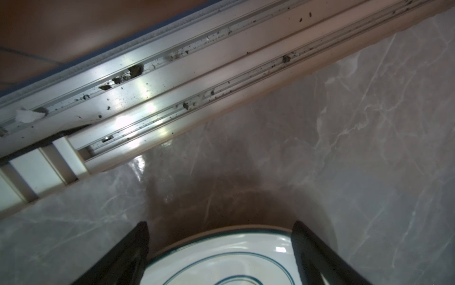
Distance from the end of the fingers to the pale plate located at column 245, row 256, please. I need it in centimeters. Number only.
3.3

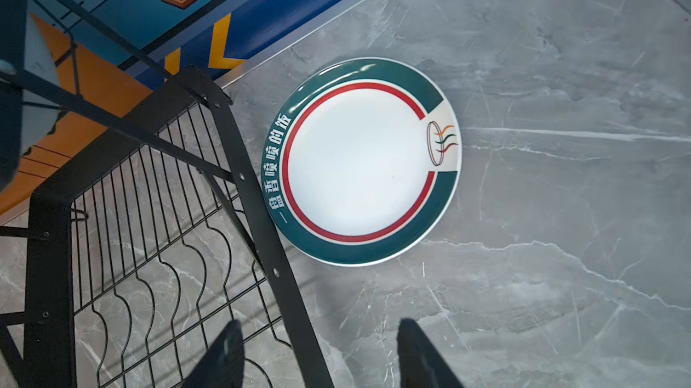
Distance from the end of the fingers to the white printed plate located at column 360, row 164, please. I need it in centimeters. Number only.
22.9

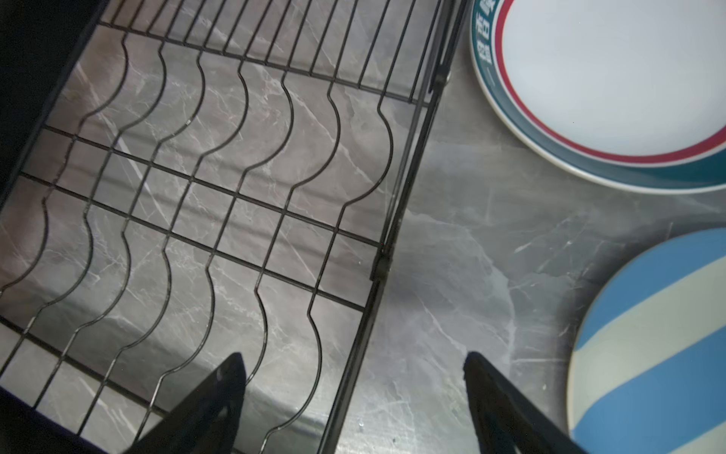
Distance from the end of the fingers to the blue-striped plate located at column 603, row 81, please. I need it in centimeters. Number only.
22.8

